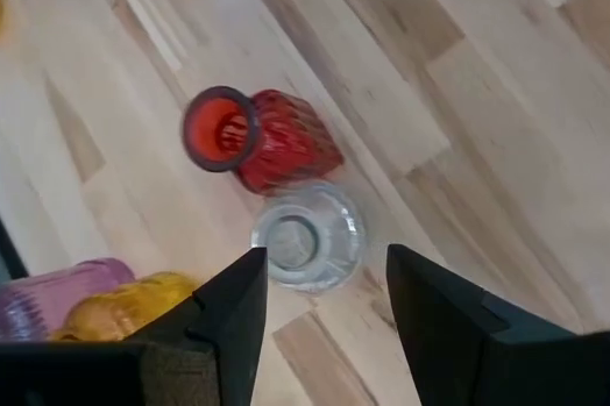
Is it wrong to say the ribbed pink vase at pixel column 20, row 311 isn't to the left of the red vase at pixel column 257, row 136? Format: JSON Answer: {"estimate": "yes"}
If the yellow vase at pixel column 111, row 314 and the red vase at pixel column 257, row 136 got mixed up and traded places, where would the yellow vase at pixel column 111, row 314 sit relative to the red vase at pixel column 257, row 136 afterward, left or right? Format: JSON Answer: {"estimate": "right"}
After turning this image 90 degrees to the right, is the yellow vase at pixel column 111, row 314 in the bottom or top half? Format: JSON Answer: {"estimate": "top"}
